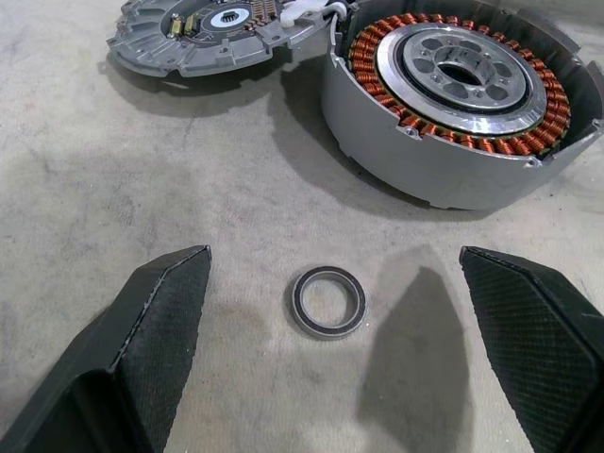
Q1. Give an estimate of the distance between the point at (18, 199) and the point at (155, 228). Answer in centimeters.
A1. about 4.2 centimeters

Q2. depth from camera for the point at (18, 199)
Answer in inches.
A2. about 4.2 inches

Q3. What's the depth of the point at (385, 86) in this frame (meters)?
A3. about 0.122 meters

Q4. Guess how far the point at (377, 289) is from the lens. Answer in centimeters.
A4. about 10.6 centimeters

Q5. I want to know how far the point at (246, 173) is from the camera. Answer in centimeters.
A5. about 12.2 centimeters

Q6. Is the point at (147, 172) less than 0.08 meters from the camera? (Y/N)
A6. N

